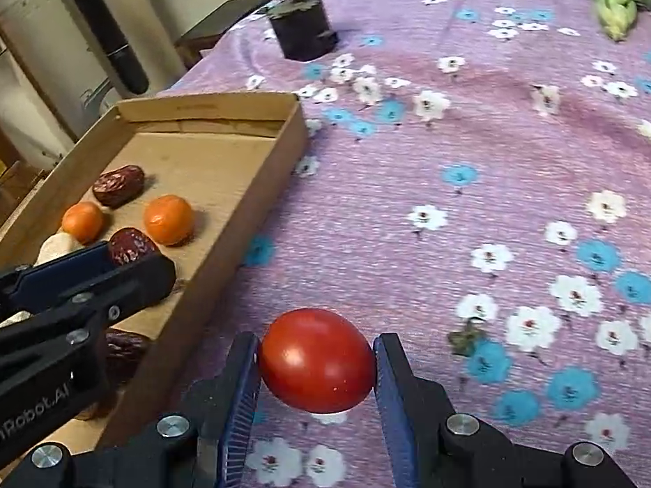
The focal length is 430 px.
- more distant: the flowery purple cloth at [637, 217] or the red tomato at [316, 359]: flowery purple cloth
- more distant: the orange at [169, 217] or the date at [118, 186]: date
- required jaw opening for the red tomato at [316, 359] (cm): 3
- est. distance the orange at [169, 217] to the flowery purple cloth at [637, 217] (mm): 272
